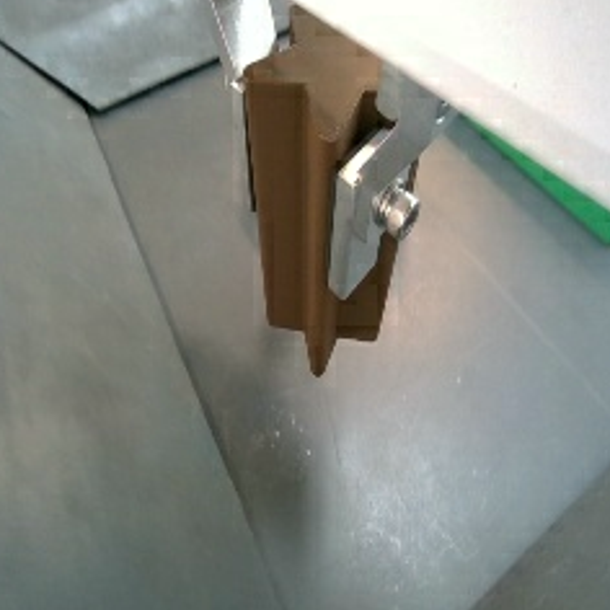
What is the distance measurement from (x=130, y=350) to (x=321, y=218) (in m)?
0.20

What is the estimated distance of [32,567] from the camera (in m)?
0.16

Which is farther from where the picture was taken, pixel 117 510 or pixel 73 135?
pixel 73 135

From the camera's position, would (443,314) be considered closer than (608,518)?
No

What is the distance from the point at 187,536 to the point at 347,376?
143mm

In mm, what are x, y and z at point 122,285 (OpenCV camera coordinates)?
(-142, -11, 308)

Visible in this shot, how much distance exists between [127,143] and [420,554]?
41.3 centimetres

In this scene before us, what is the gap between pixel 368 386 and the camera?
303mm

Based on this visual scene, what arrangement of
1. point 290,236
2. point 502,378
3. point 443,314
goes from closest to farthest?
1. point 290,236
2. point 502,378
3. point 443,314

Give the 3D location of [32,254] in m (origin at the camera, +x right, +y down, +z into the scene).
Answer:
(-0.187, -0.026, 0.266)

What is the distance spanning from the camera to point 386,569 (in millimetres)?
247

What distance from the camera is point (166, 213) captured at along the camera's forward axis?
38.8 centimetres

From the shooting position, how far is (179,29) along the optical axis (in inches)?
19.17

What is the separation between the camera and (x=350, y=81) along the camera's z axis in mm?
113

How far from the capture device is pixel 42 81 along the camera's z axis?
43.4cm

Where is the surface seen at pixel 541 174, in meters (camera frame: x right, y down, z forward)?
(0.227, -0.094, 0.394)

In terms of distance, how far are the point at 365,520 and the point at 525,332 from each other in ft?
0.57

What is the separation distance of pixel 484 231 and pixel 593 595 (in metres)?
0.23

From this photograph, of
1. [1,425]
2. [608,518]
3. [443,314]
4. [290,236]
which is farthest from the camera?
[443,314]

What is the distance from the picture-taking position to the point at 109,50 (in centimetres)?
46.2

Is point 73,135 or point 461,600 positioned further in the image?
point 73,135

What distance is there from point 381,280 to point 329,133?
61 mm

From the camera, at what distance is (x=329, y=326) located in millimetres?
162
